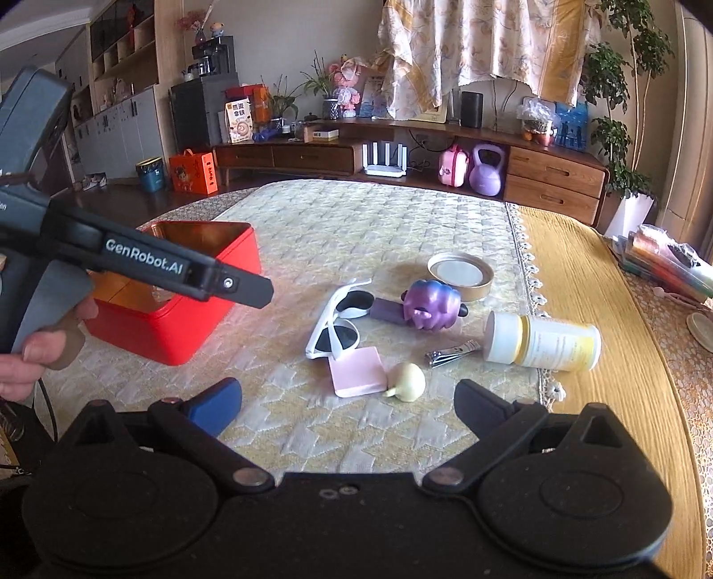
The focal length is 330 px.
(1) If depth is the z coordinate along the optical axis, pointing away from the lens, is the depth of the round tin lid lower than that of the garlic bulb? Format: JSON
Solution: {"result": "no"}
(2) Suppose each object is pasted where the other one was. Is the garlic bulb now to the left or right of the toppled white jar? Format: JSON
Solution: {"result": "right"}
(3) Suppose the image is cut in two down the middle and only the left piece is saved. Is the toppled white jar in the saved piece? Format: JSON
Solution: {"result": "no"}
